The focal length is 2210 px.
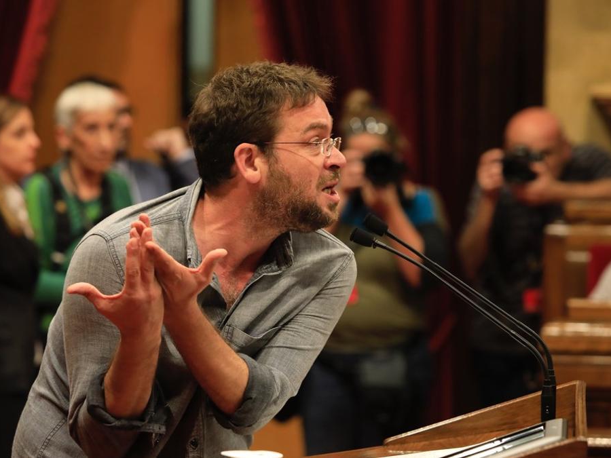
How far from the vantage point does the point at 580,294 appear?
26.8ft

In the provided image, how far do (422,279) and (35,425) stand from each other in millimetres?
3732

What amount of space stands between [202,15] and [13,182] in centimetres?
344

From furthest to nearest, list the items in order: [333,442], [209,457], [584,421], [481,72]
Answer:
[481,72] > [333,442] > [209,457] > [584,421]

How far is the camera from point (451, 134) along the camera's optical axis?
1029cm

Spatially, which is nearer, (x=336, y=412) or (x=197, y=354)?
(x=197, y=354)

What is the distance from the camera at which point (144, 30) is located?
11016 mm

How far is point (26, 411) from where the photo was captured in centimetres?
398

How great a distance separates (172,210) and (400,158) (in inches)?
143

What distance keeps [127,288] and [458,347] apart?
284 inches

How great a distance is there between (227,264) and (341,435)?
3.16 metres

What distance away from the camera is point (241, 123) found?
155 inches

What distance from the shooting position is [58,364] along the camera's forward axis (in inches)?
155

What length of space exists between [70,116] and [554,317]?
6.15 feet

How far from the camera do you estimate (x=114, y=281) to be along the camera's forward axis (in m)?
3.70

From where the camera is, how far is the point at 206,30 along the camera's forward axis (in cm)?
1081

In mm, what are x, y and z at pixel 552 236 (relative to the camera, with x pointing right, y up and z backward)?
(892, -27, -7962)

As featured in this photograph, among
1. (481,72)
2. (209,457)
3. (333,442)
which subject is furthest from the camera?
(481,72)

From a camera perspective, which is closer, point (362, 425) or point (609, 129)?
point (362, 425)

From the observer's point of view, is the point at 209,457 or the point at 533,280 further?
the point at 533,280

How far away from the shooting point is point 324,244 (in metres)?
4.24

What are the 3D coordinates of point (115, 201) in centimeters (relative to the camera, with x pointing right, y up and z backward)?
(-66, 10, -771)

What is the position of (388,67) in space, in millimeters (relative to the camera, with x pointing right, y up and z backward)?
(390, 759, -10374)
